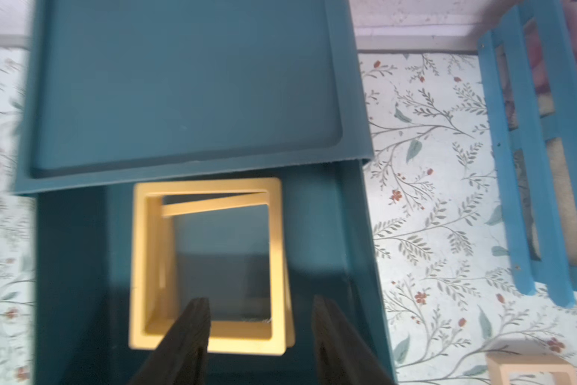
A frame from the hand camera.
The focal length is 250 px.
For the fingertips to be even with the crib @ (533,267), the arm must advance 13.8 cm.
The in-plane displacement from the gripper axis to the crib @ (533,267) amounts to 29.2 cm to the right and 11.8 cm down.
